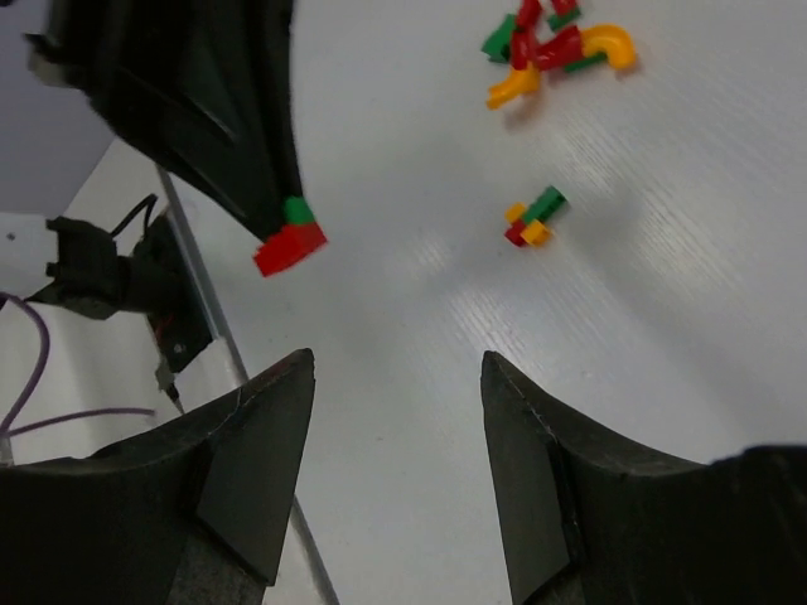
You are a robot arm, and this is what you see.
**Question:** A gripper starting at the camera moves straight at a fixed speed. Which of the green lego seen at (497, 44) or the green brick seen at (298, 213) takes less time to reach?
**Answer:** the green brick

**Question:** Using a depth slice that isolates whichever of the green brick seen at (298, 213) and the green lego seen at (497, 44) is nearer, would the slice contain the green lego seen at (497, 44)?
**Answer:** no

**Question:** If x runs from the photo's left edge rightward, is the green brick seen at (298, 213)'s x minus the green lego seen at (497, 44)'s x positive?
**Answer:** no

